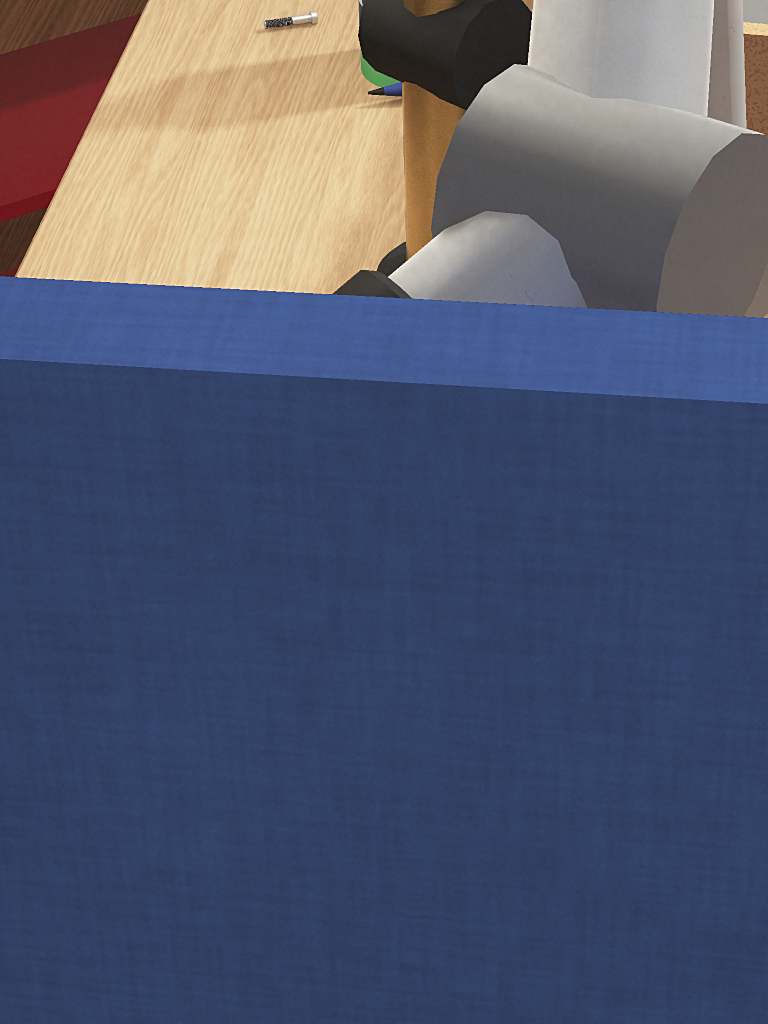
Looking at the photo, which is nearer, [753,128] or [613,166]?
[613,166]

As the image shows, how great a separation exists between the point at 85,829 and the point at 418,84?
0.764m

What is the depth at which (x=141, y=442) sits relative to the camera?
0.349m

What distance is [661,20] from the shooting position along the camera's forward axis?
0.834 metres

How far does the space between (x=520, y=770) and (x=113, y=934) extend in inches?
3.00

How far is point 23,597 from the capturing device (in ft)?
1.208

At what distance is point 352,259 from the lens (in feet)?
4.162

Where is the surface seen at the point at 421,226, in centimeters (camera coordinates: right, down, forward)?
(1.7, -12.8, 116.6)

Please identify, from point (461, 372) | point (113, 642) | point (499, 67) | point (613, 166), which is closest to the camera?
point (461, 372)

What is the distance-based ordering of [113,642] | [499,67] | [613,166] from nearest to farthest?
1. [113,642]
2. [613,166]
3. [499,67]

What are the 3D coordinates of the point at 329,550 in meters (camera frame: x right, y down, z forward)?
(-0.007, 0.005, 0.355)

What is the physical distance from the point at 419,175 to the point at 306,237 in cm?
14.7

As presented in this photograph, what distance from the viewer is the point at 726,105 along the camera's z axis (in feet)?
3.363

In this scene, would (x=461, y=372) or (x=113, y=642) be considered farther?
(x=113, y=642)

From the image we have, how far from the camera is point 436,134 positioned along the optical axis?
3.717 ft

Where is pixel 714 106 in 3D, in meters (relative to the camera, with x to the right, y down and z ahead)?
(0.129, -0.159, 1.021)

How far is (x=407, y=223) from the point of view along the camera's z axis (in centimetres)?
117.7

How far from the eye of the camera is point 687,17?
84.1 centimetres

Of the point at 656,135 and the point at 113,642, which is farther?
the point at 656,135

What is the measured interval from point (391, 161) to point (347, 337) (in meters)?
1.011

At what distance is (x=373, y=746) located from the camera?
0.376 m

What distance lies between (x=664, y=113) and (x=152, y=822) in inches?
18.48

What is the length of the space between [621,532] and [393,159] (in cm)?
101.7
